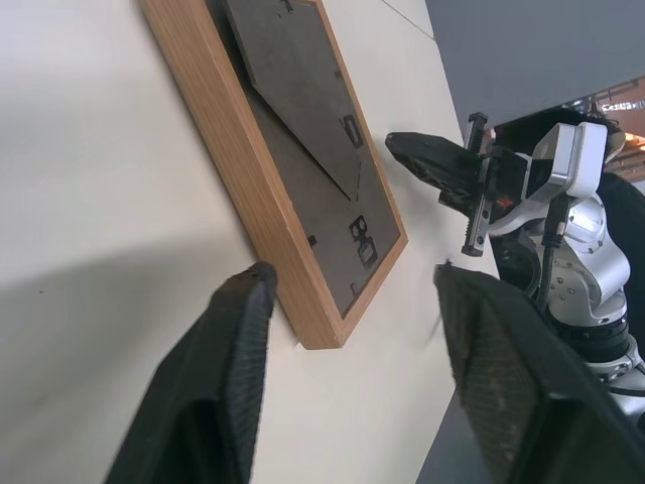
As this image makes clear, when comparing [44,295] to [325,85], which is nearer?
[44,295]

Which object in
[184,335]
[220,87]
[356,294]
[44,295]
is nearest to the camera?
[184,335]

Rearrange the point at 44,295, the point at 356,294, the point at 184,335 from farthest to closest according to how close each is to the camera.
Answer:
1. the point at 356,294
2. the point at 44,295
3. the point at 184,335

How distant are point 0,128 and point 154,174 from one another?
0.046m

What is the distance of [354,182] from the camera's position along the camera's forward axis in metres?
0.219

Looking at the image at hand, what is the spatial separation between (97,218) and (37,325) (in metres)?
0.035

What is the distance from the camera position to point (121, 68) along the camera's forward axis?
0.455 feet

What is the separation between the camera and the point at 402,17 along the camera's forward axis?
1.502 ft

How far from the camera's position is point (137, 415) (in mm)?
62

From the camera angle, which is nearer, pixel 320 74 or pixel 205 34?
pixel 205 34

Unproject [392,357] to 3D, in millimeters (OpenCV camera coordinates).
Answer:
(47, 76, 265)

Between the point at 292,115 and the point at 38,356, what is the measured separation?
12.7 cm

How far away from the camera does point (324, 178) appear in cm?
19.3

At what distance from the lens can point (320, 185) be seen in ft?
0.622

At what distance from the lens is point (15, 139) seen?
10.8cm

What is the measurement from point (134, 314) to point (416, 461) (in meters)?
0.221

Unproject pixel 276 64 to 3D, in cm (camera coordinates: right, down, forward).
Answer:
(-1.9, -7.7, 16.9)

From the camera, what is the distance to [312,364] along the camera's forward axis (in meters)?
0.195

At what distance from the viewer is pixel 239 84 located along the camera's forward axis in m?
0.150

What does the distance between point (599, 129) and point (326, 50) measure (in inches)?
6.60

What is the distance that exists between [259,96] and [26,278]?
10.3cm

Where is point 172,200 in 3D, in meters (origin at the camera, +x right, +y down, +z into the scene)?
(-0.055, -0.016, 0.147)
